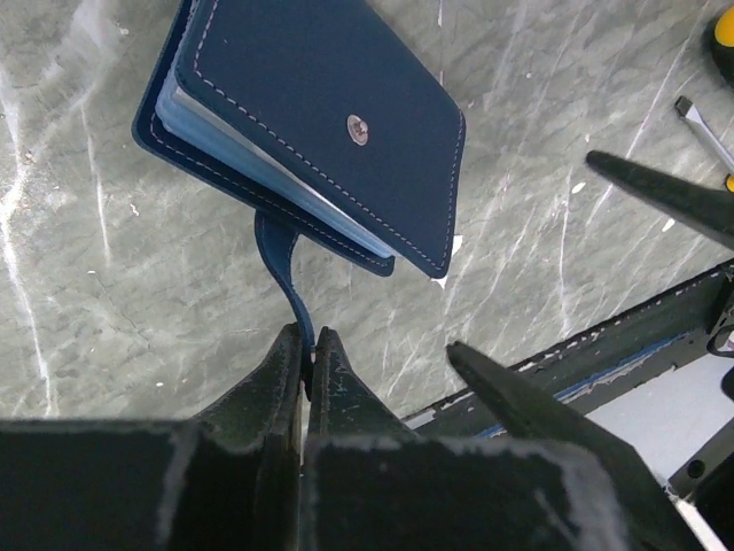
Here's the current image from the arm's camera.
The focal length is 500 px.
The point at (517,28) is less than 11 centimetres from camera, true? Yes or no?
no

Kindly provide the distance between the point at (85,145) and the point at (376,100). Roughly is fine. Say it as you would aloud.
nine centimetres

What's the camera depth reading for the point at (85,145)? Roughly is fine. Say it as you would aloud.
fifteen centimetres

